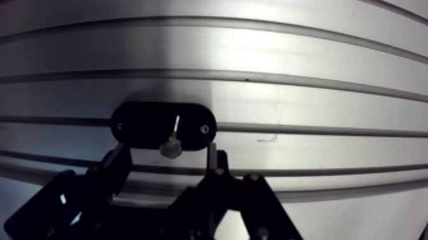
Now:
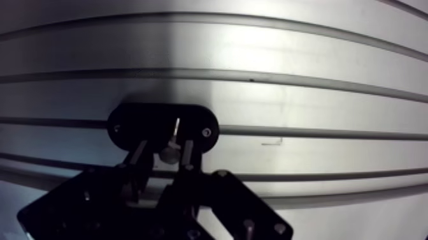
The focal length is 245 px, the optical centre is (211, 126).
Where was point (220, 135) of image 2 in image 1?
[217, 132]
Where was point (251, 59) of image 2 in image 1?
[246, 59]
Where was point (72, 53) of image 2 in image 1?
[76, 55]
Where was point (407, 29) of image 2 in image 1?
[399, 29]
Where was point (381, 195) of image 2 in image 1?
[377, 191]
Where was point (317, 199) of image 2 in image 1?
[312, 195]
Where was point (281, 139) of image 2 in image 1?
[275, 136]
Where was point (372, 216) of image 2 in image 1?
[368, 212]
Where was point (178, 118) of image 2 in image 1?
[177, 116]
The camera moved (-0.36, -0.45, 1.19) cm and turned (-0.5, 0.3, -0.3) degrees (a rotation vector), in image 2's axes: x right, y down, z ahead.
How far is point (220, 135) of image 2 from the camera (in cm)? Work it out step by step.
Same point in image 1: (217, 132)
Lens distortion: small
Without the rotation = (217, 132) rotated by (0.5, -0.3, 0.3) degrees = (216, 130)
Disparity in y = 130 - 135 = -5 px, too small to triangulate
Depth ~ 22.7 cm
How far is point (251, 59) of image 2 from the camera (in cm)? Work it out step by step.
Same point in image 1: (246, 59)
Lens distortion: small
Without the rotation = (246, 59) rotated by (0.5, -0.3, 0.3) degrees = (245, 57)
Disparity in x = 245 - 251 = -6 px, too small to triangulate
Depth ~ 20.4 cm
